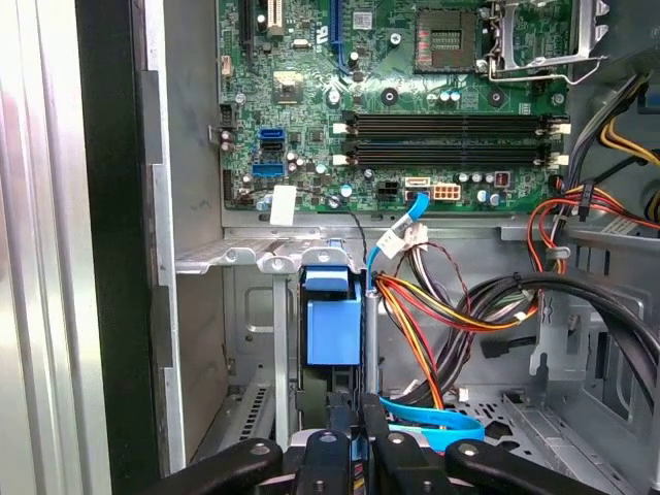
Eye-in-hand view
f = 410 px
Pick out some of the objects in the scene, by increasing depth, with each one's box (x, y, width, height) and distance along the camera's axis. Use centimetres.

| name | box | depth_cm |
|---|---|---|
| blue plastic drive bracket | [306, 282, 56, 83] | 16.5 |
| blue plastic drive bracket | [381, 398, 104, 54] | 20.0 |
| black cable bundle | [396, 273, 264, 134] | 20.8 |
| red and yellow wire | [375, 278, 68, 131] | 25.0 |
| red and yellow wire | [376, 274, 161, 59] | 25.1 |
| blue flat cable | [366, 193, 64, 97] | 25.3 |
| red and yellow wire | [527, 186, 133, 88] | 26.0 |
| metal CPU socket bracket | [477, 0, 132, 85] | 28.3 |
| black memory slot | [342, 111, 209, 28] | 28.6 |
| black memory slot | [349, 143, 199, 24] | 28.9 |
| green motherboard | [218, 0, 354, 213] | 29.0 |

